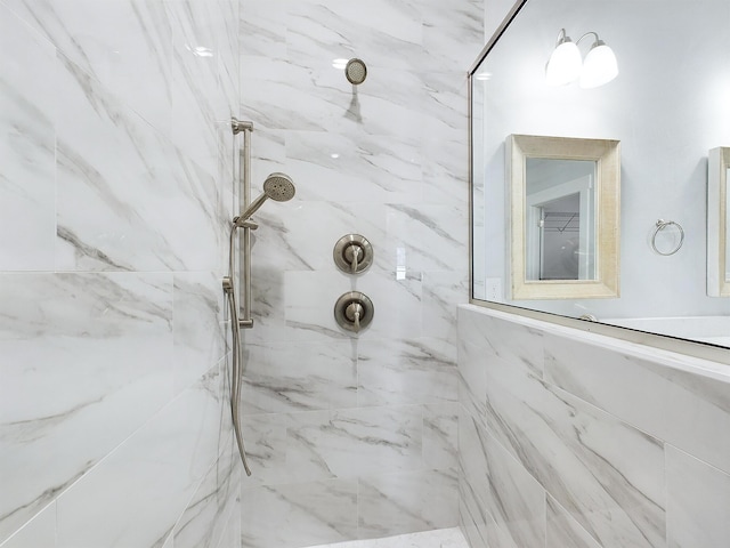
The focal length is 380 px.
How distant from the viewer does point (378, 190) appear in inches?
61.6

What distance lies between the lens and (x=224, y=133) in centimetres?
124

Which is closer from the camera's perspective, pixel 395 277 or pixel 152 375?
pixel 152 375

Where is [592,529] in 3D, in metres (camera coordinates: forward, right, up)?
(0.78, 0.47, -0.53)

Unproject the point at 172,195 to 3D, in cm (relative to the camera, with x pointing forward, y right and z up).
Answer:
(83, -42, 17)

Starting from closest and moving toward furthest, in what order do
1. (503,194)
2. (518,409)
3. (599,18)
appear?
(599,18)
(518,409)
(503,194)

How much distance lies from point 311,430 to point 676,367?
1.27 m

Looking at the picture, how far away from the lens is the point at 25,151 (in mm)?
426

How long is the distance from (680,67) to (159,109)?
39.7 inches

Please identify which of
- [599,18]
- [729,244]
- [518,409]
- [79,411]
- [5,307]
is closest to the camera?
[5,307]

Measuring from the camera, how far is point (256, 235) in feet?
4.93

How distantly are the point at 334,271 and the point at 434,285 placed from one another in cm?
43

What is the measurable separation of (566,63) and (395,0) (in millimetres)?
884

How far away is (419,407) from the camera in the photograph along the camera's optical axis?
5.23 ft

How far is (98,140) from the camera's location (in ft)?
1.86

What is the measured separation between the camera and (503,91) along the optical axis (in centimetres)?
138

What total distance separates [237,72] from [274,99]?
16 cm

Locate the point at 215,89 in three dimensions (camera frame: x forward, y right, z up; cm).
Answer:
(111, -44, 54)

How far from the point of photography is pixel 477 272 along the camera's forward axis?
1580 millimetres

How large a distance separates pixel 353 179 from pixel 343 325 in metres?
0.60

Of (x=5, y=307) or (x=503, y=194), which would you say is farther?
(x=503, y=194)

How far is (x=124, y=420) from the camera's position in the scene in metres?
0.61

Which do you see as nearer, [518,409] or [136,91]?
[136,91]
